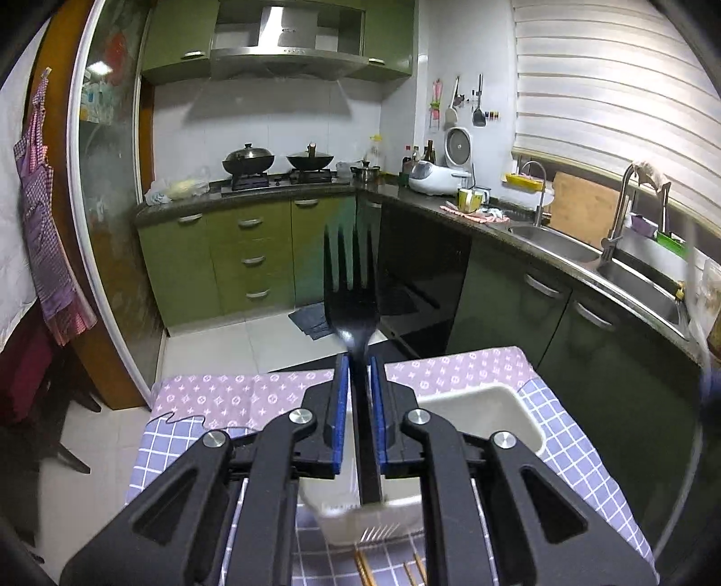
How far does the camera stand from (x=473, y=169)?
1.410 metres

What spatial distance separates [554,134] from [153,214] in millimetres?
2082

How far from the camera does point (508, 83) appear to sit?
1.012m

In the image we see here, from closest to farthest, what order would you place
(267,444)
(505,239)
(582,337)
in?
(267,444) < (582,337) < (505,239)

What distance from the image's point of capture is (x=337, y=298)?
0.131 metres

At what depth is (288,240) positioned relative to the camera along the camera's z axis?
5.061 feet

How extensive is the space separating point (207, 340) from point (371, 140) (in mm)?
1886

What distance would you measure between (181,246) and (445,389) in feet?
4.750

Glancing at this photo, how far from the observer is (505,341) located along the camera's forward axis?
0.847m

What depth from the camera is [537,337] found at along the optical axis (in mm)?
722

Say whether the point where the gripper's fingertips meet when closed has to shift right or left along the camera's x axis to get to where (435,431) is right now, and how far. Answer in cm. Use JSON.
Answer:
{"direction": "right", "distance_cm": 2.3}

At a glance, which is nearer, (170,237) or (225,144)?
(170,237)

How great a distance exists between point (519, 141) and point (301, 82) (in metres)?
1.512

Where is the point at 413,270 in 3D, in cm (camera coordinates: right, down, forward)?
(26.1, -11.7, 126.5)

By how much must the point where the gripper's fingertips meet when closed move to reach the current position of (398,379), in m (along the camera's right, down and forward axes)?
(0.059, 0.086, 0.252)

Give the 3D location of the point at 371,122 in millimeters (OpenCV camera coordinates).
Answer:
(109, -1390, 1919)

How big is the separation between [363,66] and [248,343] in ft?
6.085

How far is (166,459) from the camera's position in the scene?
230 millimetres

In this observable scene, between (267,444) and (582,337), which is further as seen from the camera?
(582,337)

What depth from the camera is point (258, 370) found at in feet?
4.420

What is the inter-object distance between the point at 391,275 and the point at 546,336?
35.09 inches

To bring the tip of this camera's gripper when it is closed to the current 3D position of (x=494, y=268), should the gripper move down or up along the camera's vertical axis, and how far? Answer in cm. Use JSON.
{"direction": "up", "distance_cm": 12.3}

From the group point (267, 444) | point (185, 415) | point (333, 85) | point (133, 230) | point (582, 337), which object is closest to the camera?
point (267, 444)

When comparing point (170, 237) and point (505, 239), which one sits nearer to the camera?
point (505, 239)

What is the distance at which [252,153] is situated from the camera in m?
1.376

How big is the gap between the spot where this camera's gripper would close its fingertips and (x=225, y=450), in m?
0.079

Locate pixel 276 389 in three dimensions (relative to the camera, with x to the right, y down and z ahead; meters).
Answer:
(-0.112, 0.129, 0.355)
